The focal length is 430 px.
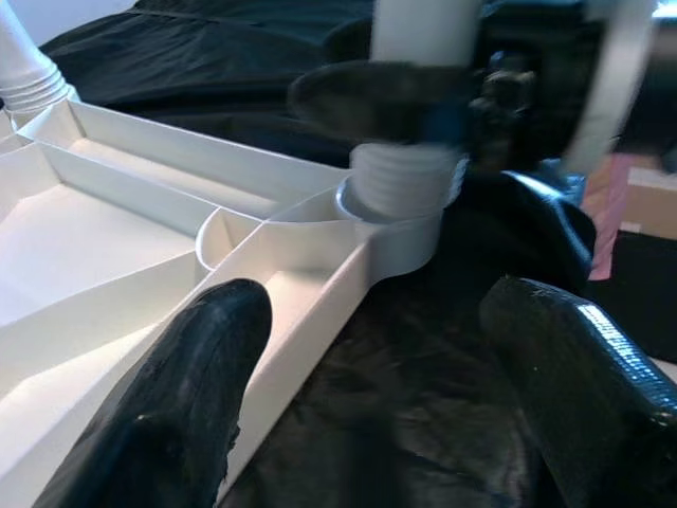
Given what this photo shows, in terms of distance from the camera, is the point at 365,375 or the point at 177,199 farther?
the point at 177,199

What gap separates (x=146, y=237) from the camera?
25.7cm

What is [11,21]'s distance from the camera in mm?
309

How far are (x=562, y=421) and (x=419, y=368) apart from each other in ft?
0.412

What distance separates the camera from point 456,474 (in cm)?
16.3

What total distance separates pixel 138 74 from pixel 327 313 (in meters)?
0.369

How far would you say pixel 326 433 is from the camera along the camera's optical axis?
0.178m

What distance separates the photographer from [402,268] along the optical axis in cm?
22.2

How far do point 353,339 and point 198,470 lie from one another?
0.146 m

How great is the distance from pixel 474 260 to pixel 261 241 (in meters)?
0.112

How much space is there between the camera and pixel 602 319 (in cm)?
7.3

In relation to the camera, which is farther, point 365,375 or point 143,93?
point 143,93

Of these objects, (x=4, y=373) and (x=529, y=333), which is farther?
(x=4, y=373)

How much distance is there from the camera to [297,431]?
17.9cm

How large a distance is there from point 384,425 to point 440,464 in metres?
0.026

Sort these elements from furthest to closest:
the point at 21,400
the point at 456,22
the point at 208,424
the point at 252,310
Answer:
the point at 21,400 → the point at 456,22 → the point at 252,310 → the point at 208,424

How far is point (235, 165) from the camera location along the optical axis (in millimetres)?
272

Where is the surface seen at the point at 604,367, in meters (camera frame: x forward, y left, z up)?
(0.064, -0.040, -0.017)

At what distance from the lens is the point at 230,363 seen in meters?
0.076

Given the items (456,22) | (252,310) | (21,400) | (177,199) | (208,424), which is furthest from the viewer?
(177,199)

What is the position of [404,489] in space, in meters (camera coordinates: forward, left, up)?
(0.163, -0.023, -0.090)

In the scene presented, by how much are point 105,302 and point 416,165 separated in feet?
0.526

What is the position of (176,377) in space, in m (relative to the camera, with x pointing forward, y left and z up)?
(0.063, 0.025, -0.018)
